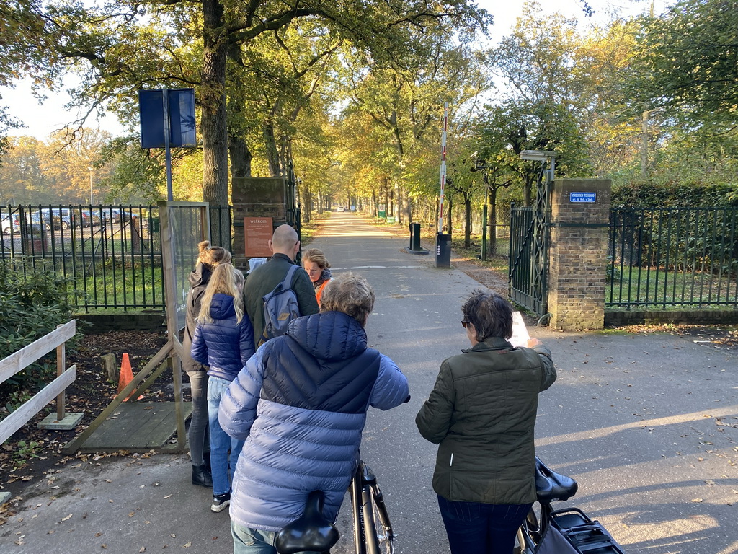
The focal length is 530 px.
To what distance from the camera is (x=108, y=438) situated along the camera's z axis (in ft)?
16.6

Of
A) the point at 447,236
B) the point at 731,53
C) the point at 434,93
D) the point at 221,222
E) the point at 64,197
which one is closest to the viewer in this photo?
the point at 221,222

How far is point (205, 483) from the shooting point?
4.16 m

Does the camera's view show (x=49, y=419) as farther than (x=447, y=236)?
No

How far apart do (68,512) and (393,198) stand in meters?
52.9

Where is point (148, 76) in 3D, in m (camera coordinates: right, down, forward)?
(-5.32, -4.84, 12.79)

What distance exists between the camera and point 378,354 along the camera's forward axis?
7.82 feet

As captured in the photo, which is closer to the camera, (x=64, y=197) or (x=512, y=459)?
(x=512, y=459)

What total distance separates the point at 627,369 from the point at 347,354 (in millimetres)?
6034

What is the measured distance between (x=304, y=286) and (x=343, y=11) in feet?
35.3

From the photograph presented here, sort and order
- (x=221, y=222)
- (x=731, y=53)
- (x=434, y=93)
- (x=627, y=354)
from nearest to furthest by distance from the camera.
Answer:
(x=627, y=354)
(x=221, y=222)
(x=731, y=53)
(x=434, y=93)

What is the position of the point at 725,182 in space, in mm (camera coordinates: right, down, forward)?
(9678, -2554, 14414)

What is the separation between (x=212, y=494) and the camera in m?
4.04

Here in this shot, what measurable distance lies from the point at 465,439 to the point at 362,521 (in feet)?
2.30

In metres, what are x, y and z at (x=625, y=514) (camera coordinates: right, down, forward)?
(1.80, 1.67, 3.73)

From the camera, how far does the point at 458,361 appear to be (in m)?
2.38

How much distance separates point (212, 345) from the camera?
3707mm

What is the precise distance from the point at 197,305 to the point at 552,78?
28032 millimetres

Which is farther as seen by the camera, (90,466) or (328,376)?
(90,466)

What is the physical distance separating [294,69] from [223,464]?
72.9ft

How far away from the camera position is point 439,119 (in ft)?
103

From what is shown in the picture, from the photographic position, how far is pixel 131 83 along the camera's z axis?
1300cm

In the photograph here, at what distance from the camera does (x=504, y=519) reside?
7.83ft
